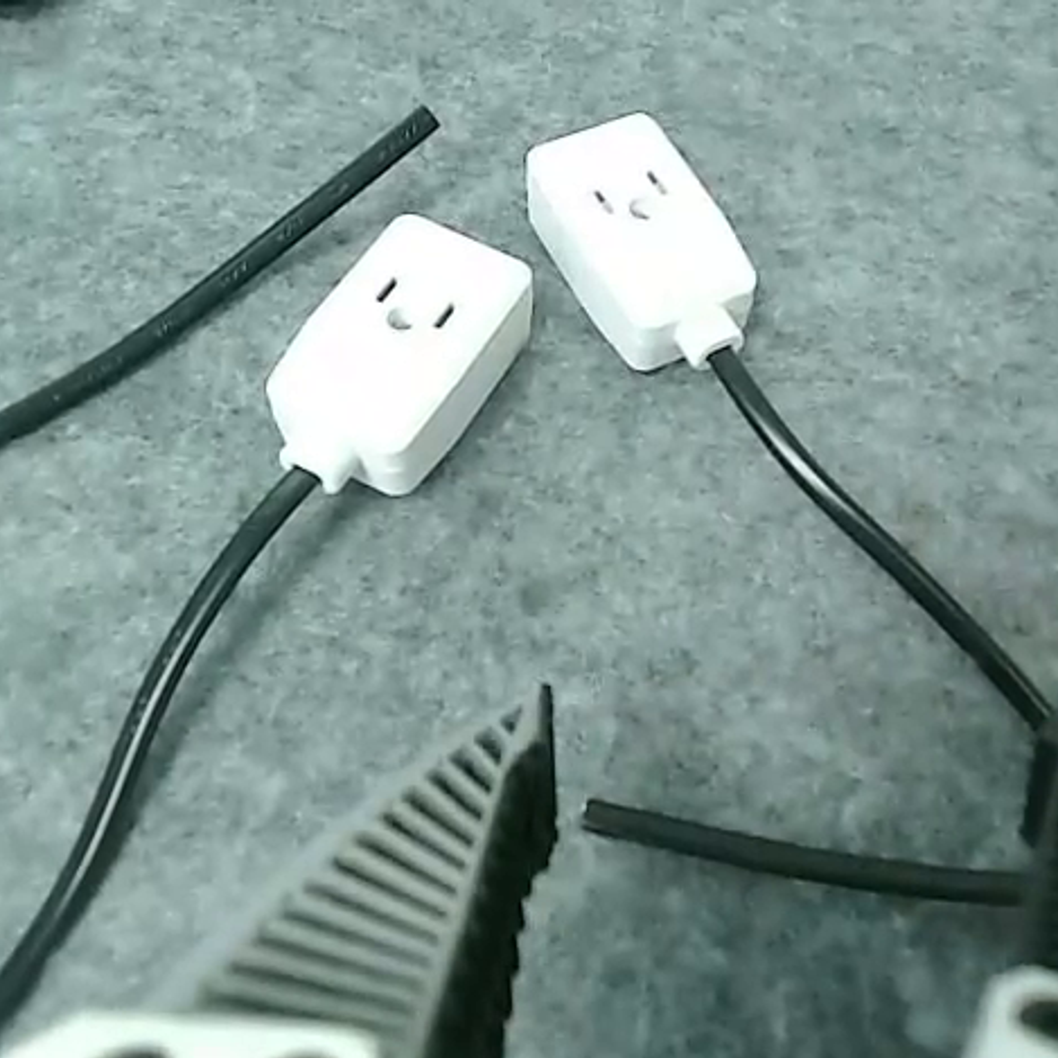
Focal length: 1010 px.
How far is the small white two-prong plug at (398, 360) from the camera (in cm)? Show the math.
Physical size ≈ 3.2 cm
Edge pixels: (321, 307), (475, 414)
Size in pixels = √((475 - 321)² + (414 - 307)²) = 188 px
Depth = focal length · physical size / size in pixels = 1010 · 3.2 / 188 = 17.2 cm
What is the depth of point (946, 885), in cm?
16.0
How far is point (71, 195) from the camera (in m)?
0.208
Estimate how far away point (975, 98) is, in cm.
24.8
